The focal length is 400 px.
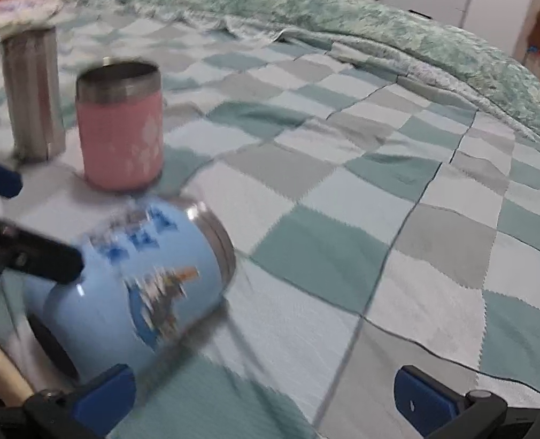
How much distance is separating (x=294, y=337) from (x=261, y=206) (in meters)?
0.151

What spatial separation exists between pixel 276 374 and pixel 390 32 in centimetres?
93.6

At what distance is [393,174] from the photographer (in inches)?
19.09

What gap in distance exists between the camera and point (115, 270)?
187mm

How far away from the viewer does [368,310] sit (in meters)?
0.291

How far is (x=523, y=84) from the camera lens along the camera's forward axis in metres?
0.861

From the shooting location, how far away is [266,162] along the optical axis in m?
0.450

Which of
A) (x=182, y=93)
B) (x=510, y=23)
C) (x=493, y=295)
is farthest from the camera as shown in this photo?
(x=510, y=23)

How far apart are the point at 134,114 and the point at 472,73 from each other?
833 mm

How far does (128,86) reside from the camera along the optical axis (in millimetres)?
305

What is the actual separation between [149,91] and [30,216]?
0.508ft

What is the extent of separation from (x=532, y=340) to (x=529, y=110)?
773mm

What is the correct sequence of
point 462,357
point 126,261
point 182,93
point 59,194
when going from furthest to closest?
point 182,93
point 59,194
point 462,357
point 126,261

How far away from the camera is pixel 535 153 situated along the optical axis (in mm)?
672

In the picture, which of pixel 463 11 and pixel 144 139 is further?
pixel 463 11

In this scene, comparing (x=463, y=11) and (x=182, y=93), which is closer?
(x=182, y=93)

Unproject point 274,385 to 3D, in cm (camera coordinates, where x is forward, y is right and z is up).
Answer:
(21.7, 0.2, -9.6)

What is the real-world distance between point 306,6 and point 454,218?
851 mm

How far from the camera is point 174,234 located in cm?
21.7

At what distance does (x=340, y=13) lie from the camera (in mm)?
965

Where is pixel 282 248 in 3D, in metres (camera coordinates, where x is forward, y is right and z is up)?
(0.334, 0.011, -0.025)

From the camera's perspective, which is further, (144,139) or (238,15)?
(238,15)

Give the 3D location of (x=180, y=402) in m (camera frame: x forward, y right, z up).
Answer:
(0.208, -0.052, -0.104)
